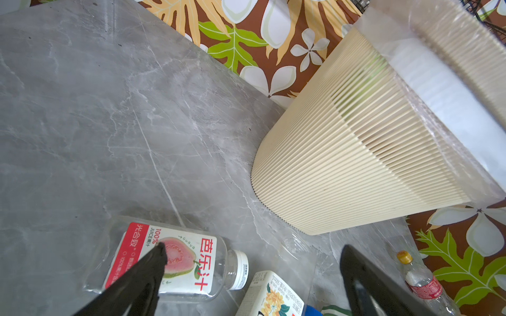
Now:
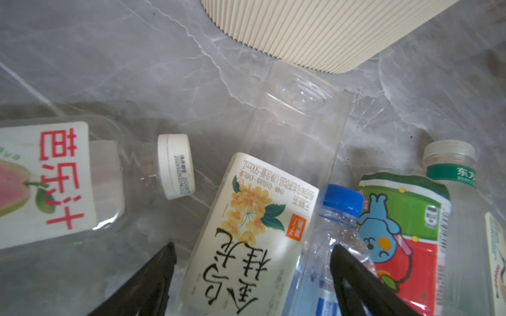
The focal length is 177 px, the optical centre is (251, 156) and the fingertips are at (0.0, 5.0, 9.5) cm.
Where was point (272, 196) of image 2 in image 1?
[284, 299]
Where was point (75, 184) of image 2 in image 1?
[208, 267]
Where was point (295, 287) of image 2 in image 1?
out of view
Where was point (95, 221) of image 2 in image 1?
[210, 290]
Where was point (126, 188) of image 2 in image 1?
[224, 276]
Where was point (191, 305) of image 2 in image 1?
out of view
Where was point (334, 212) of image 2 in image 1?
out of view
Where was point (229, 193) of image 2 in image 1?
[265, 292]
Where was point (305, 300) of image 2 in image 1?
out of view
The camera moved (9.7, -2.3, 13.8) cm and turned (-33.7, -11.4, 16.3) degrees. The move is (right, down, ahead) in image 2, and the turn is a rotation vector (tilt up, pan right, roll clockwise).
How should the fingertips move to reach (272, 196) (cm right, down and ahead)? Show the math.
Same point in image 1: (284, 299)
Lens distortion: small
Corrected for the turn = (284, 299) rotated by (33.7, 11.4, -16.3) degrees = (331, 161)
Disparity in x = 331 - 272 = 59 px
Pixels from centre = 331 - 251 = 80 px
Depth = (focal length · move right - pixels from centre · move ahead) / disparity = (177 · 9.7 - 80 · 13.8) / 59 = (1716.9 - 1104) / 59 = 612.9 / 59 = 10.4 cm
Right of the camera ≈ 1.2 cm
Down from the camera ≈ 2.2 cm
From the fingertips = (right, down, depth) - fingertips = (1.2, 2.2, 10.4) - (0.0, 5.0, 9.5) = (1.2, -2.8, 0.9) cm
If I closed now, would that point be between the fingertips? no
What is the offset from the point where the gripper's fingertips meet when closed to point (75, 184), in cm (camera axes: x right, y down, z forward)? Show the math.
Same point in image 1: (208, 267)
Lens distortion: small
Corrected for the turn = (208, 267) rotated by (33.7, 11.4, -16.3) degrees = (262, 153)
Disparity in x = 262 - 75 = 187 px
Pixels from centre = 262 - 251 = 11 px
Depth = (focal length · move right - pixels from centre · move ahead) / disparity = (177 · 9.7 - 11 · 13.8) / 187 = (1716.9 - 151.8) / 187 = 1565.1 / 187 = 8.4 cm
Right of the camera = (x - centre x) · depth / focal length = (75 - 251) · 8.4 / 177 = -8.4 cm
Down from the camera = (y - centre y) · depth / focal length = (184 - 156) · 8.4 / 177 = 1.3 cm
From the fingertips = (right, down, depth) - fingertips = (-8.4, 1.3, 8.4) - (0.0, 5.0, 9.5) = (-8.4, -3.7, -1.1) cm
If I closed now, would that point be between the fingertips? no
